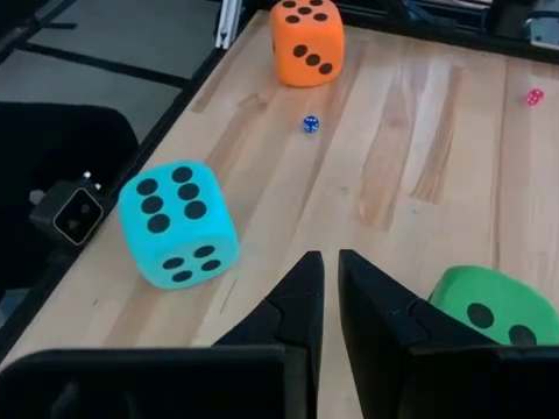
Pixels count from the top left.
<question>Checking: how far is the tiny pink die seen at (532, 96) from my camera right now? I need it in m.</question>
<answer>Approximately 0.444 metres.</answer>
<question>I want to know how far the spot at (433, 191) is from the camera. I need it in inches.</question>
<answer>Its depth is about 15.2 inches.</answer>
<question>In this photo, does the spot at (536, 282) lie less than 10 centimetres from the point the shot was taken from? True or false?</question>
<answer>False.</answer>
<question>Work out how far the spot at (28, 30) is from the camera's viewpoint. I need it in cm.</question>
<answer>212.4 centimetres from the camera.</answer>
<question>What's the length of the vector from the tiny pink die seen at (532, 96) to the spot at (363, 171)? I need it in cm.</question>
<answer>Just about 24.4 centimetres.</answer>
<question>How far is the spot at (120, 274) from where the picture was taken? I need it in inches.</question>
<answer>Roughly 14.0 inches.</answer>
